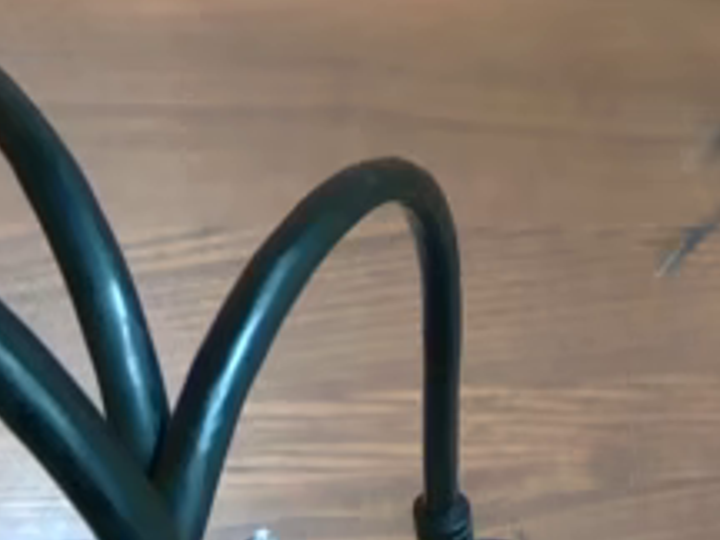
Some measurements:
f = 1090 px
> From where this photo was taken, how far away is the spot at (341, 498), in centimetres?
Roughly 64.7 centimetres.
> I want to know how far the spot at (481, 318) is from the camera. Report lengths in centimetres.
Roughly 75.5 centimetres.
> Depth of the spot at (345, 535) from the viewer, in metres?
Roughly 0.638 metres.
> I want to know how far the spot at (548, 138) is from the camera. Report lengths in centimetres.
Roughly 86.7 centimetres.
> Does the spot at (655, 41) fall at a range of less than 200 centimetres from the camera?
Yes.
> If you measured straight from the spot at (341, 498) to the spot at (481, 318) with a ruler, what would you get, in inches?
Roughly 6.9 inches.
